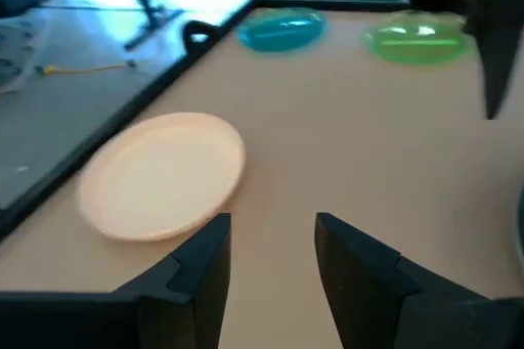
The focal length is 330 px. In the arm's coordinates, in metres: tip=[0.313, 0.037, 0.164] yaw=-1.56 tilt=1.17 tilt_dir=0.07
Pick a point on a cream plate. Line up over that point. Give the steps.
Cream plate: at (167, 175)
Going straight down, the gripper lands: below the picture
Offset right in the picture ≈ -0.119 m
Offset up in the picture ≈ 0.203 m
Picture right, in the arm's axes = (cos(yaw), sin(yaw)) = (cos(-1.56), sin(-1.56)) = (0.011, -1.000)
Picture up, in the arm's axes = (-sin(yaw), cos(yaw)) = (1.000, 0.011)
Move = offset right × picture right + offset up × picture up = -0.119 × (0.011, -1.000) + 0.203 × (1.000, 0.011) = (0.202, 0.121) m
New position = tip + move = (0.313, 0.037) + (0.202, 0.121) = (0.515, 0.158) m
Distance to move = √(0.202² + 0.121²) = 0.235 m
Lined up to begin with (within 0.02 m)? 0.235 ≥ 0.02, so no
